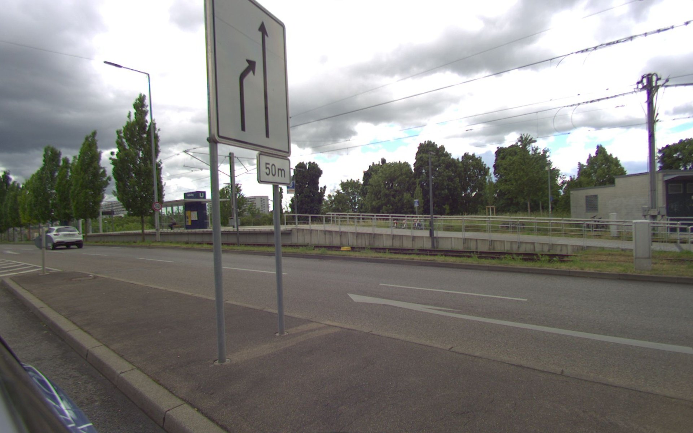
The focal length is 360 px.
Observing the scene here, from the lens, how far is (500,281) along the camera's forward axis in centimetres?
820

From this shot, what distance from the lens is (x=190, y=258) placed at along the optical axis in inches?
610

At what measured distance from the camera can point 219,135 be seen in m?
3.39

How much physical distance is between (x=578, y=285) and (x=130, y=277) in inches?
441

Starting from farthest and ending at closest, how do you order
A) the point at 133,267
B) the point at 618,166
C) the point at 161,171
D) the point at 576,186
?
the point at 618,166, the point at 576,186, the point at 161,171, the point at 133,267

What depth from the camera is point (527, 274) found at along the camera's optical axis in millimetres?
9150

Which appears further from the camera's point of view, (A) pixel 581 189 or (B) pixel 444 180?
(B) pixel 444 180

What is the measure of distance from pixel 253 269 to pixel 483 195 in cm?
3612

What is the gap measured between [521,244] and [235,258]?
1220cm

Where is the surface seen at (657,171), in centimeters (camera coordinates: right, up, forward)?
(1654, 221, 1880)

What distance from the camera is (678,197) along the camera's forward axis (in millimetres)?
22367

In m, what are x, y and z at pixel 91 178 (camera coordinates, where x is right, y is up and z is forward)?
(-22.27, 3.18, 32.18)

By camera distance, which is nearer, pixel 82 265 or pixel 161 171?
pixel 82 265

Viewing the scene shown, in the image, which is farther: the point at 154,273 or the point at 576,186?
the point at 576,186

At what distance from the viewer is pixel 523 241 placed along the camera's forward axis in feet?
51.0

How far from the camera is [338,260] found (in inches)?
506

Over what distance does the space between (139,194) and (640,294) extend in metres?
27.0

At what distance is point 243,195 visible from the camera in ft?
177

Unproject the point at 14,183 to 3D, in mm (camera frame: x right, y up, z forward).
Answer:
(-52462, 4920, 57848)

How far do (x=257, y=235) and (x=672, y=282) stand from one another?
2286 cm

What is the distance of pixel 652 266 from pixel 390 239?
39.2 ft

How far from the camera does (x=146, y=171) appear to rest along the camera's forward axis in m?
25.5

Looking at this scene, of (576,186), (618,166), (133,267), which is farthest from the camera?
(618,166)
